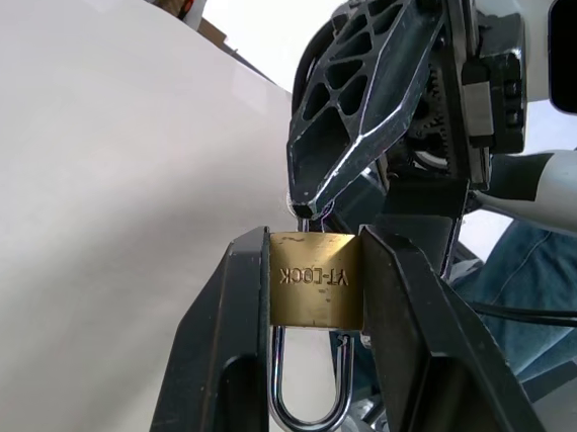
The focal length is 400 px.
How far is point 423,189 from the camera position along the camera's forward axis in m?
0.17

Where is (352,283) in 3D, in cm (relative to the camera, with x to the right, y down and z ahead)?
(1.6, 1.7, 9.9)

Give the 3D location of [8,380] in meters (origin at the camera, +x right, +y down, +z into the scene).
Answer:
(-0.135, 0.080, 0.187)

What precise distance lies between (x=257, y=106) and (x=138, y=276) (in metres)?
0.36

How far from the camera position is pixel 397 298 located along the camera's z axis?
0.07 m

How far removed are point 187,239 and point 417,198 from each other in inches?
8.21

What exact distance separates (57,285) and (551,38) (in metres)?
0.26

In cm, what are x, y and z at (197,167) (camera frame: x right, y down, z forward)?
(-9.1, -4.9, 39.5)

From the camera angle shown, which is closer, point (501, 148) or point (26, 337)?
point (501, 148)

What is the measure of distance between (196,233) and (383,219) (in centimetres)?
20.3

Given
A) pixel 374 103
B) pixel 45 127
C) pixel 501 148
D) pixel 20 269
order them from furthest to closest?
pixel 45 127 > pixel 20 269 > pixel 501 148 > pixel 374 103

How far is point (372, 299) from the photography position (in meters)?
0.09

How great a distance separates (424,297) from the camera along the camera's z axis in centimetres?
7.0

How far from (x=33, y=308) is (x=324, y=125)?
0.674 ft

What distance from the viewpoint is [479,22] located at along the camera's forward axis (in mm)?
126

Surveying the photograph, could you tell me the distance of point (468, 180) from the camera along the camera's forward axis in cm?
16.0

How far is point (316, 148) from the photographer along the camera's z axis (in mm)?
96

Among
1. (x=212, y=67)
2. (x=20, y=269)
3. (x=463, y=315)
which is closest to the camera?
(x=463, y=315)

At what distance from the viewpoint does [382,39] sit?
9.6cm

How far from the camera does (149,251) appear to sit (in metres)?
0.29

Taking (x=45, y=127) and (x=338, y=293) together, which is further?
(x=45, y=127)

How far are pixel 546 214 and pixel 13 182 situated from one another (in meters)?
0.38

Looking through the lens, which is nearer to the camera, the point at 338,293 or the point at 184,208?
the point at 338,293
